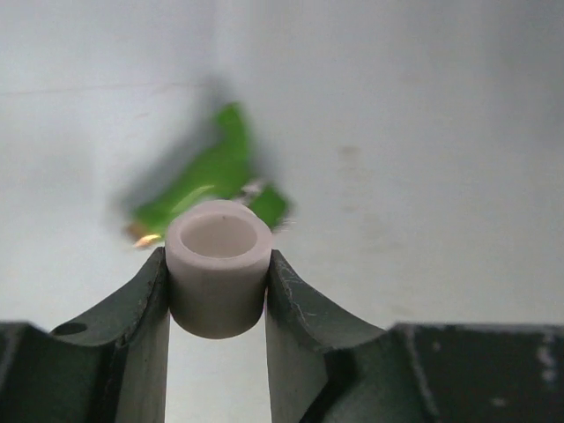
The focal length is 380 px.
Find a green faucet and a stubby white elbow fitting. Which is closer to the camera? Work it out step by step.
Green faucet: pixel (218, 176), depth ≈ 23.0 cm
Stubby white elbow fitting: pixel (218, 237), depth ≈ 12.8 cm
Compare the depths: 12.8 < 23.0
Answer: stubby white elbow fitting
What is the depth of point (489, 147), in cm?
29.1
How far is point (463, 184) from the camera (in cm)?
29.2
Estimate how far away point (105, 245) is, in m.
0.247
